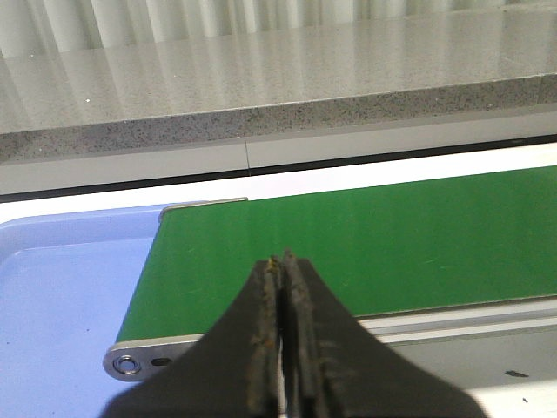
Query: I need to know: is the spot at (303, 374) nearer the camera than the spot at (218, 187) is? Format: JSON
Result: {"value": true}
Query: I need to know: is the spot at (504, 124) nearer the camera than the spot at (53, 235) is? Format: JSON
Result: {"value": false}
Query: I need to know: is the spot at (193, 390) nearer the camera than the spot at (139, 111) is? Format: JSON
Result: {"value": true}
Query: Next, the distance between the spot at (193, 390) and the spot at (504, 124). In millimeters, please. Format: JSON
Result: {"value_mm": 601}
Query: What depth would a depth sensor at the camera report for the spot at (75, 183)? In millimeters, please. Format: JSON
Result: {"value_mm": 569}
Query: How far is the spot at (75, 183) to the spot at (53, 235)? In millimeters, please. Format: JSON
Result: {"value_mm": 128}
